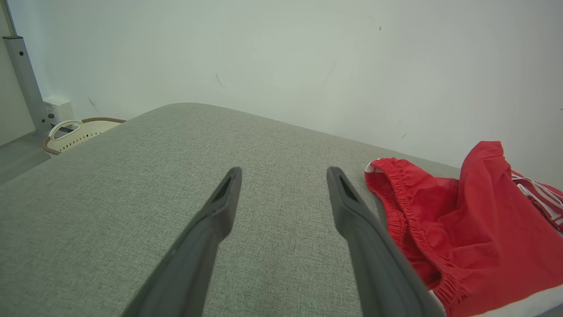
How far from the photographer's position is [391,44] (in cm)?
50.5

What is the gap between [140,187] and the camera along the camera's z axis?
0.739 ft

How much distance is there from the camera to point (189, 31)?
55.7 cm

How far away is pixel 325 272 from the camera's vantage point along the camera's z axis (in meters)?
0.184

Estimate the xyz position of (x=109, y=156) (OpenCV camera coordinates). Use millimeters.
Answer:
(-215, 7, 265)

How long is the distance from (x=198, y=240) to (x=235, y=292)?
12.2cm

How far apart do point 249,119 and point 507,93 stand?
2.132 feet

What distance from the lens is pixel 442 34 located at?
1.574ft

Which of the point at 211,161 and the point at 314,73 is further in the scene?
the point at 314,73

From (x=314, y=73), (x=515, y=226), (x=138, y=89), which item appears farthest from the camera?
(x=138, y=89)

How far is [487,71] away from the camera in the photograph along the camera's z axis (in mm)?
498

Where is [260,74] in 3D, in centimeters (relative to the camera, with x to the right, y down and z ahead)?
(-5.3, -20.9, 57.9)

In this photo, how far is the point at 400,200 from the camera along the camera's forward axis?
23.5cm

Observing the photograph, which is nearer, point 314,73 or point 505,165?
point 505,165

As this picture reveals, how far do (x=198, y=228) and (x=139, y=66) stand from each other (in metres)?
0.720

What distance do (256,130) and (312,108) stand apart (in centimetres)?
26.7

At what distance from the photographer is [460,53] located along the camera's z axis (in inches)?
19.32

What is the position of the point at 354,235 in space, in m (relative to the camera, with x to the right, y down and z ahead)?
(0.026, 0.029, 0.073)

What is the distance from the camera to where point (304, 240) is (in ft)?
0.673

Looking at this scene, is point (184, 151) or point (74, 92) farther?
point (74, 92)

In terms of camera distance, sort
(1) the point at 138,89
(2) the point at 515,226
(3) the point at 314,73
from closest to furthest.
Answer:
(2) the point at 515,226, (3) the point at 314,73, (1) the point at 138,89

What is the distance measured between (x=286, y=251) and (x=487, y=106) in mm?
665

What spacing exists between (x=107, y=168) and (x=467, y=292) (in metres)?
0.369
